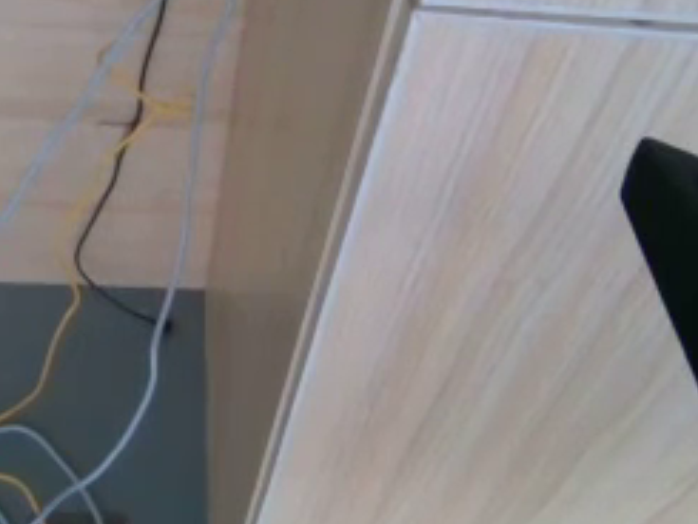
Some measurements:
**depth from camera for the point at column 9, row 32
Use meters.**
About 0.957 meters

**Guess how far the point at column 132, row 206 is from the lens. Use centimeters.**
About 115.8 centimeters

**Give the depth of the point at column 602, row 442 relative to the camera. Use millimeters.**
About 662 millimeters

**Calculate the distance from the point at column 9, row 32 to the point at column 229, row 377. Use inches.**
About 16.4 inches

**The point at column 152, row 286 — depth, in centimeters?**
About 127.3 centimeters

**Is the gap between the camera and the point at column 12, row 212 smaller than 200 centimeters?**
Yes

